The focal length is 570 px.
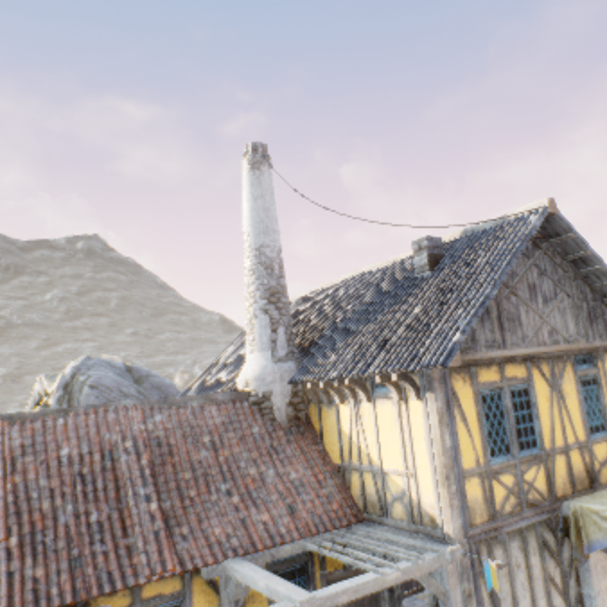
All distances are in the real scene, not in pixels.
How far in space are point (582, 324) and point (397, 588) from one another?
6.60 m

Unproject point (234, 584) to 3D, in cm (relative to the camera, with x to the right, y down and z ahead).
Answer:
(-113, 480, 1047)

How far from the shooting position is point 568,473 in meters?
11.5

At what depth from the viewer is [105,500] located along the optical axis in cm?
1097

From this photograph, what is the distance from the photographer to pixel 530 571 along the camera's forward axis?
415 inches

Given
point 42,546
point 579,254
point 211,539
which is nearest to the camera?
point 42,546

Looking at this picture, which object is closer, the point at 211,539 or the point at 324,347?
the point at 211,539

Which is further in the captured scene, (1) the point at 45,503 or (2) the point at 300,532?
(2) the point at 300,532

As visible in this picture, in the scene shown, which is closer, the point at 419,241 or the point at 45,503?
the point at 45,503

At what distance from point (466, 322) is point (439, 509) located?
329 cm

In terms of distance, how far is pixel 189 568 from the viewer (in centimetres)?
1036

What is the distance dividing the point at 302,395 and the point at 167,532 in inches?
173

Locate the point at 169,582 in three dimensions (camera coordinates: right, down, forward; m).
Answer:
(-2.25, 4.78, 10.59)

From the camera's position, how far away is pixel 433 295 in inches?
460

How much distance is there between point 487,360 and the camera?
427 inches

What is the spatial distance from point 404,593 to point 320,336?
7.26m

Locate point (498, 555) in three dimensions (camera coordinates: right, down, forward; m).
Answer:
(3.47, 4.41, 10.28)

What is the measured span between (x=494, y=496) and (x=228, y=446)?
5541mm

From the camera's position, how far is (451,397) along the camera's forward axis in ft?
33.7

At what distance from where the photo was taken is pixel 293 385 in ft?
45.6

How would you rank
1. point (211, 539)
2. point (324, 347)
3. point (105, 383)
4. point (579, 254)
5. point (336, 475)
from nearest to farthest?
point (211, 539) → point (579, 254) → point (336, 475) → point (324, 347) → point (105, 383)

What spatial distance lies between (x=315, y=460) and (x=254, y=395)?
2066mm

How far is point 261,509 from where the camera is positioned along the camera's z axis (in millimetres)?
11735
